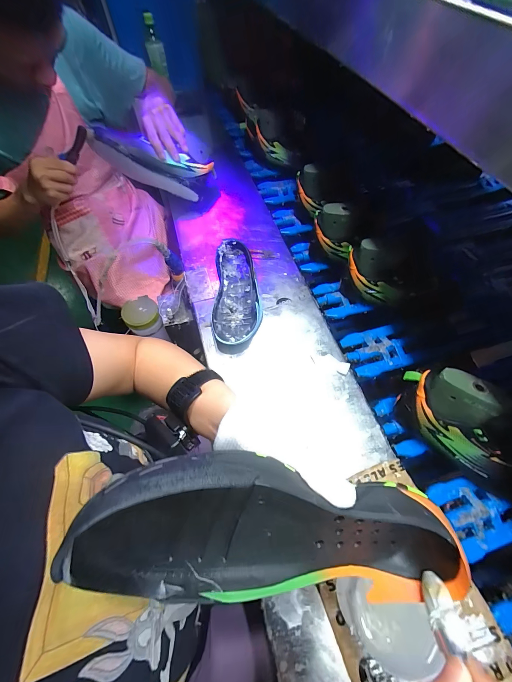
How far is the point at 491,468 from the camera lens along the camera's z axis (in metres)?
0.388

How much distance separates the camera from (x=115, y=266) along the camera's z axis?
2.420 feet

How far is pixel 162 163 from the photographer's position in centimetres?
59.1

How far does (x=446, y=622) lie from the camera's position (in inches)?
7.14

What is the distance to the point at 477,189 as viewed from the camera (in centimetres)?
83.5

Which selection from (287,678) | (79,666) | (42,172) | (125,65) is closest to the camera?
(79,666)

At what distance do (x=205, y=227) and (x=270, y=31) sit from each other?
1.811 feet

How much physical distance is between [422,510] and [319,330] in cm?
35.0

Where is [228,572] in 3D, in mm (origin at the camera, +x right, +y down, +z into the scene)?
(-19, 157, 185)

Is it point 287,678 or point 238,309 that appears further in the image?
point 238,309

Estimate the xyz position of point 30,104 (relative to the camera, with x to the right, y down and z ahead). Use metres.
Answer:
(-0.427, -0.447, 0.515)

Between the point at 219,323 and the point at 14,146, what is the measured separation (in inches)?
22.25

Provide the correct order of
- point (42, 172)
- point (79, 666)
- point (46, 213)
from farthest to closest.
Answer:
point (46, 213) → point (42, 172) → point (79, 666)

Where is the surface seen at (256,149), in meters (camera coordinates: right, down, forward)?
(0.001, -0.604, 0.858)

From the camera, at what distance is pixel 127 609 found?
17.3 cm

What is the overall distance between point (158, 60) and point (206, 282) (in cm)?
89.2

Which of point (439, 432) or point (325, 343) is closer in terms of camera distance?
point (439, 432)

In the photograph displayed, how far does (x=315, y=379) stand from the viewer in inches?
18.52

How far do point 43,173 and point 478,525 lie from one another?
934 mm

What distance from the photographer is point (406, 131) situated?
2.344ft

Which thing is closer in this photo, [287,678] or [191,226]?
[287,678]

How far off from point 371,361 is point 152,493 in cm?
49.1

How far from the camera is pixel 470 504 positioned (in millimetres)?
399
